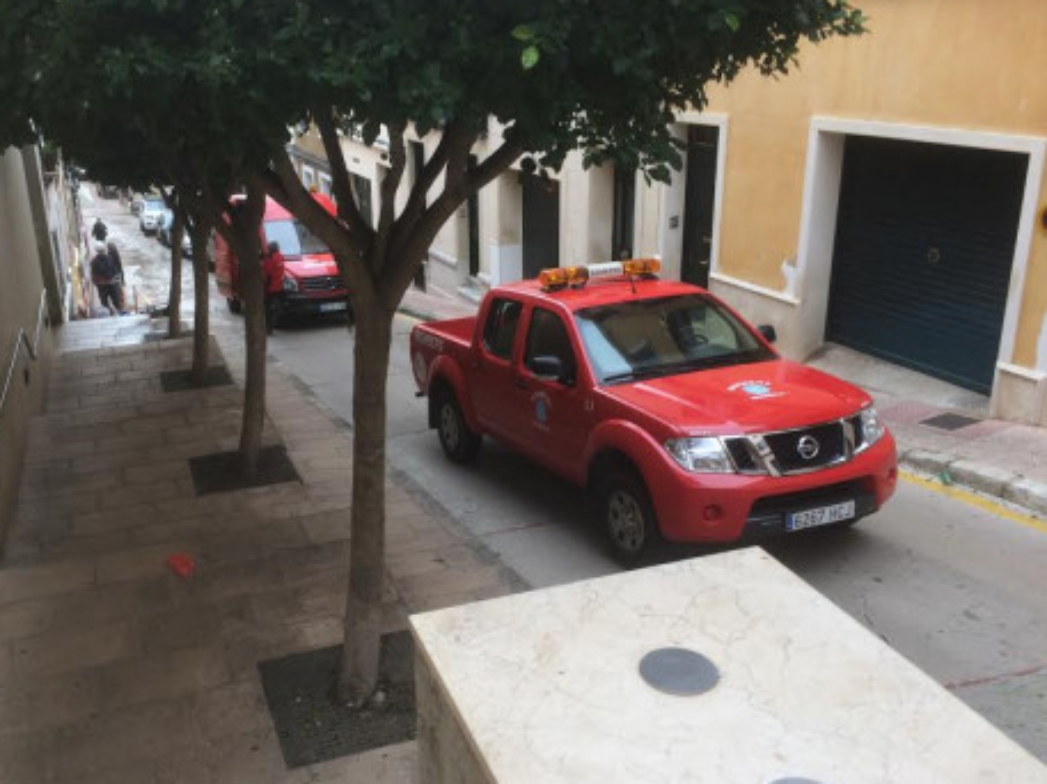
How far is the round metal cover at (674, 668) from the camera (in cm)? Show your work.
Opposite edges: (638, 663), (720, 678)
True size ≈ 24.0 cm
Size in the image = √((720 - 638)² + (678 - 663)²) = 83 px
Focal length ≈ 1000 px
Distance = focal length · true size / size in the image = 1000 · 24.0 / 83 = 289.2 cm
